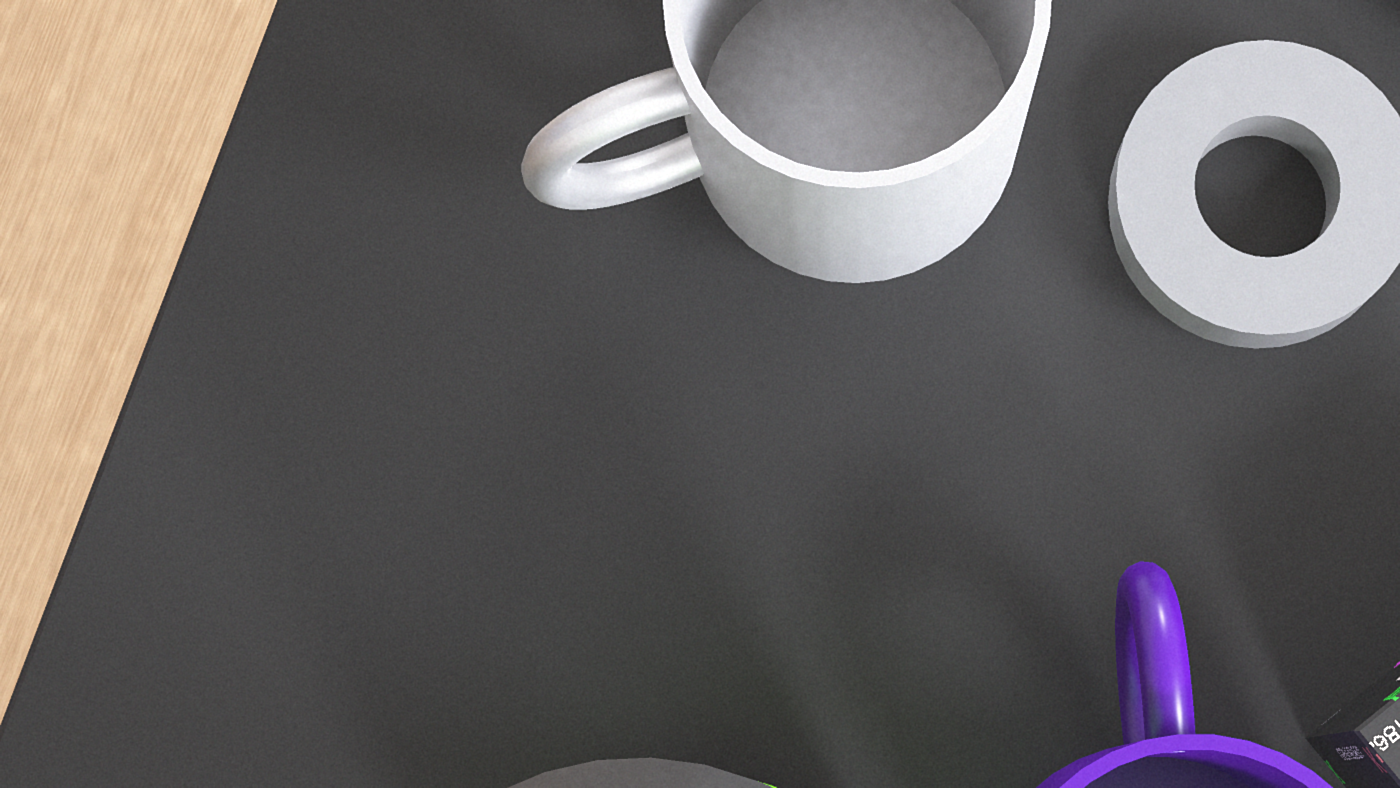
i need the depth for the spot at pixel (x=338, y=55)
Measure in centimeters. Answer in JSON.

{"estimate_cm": 66.4}

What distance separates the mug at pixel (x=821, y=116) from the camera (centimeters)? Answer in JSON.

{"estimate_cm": 65.2}

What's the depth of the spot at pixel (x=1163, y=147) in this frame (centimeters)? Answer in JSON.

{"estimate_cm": 63.2}

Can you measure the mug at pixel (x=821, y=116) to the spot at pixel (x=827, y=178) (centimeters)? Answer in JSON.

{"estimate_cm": 10.3}

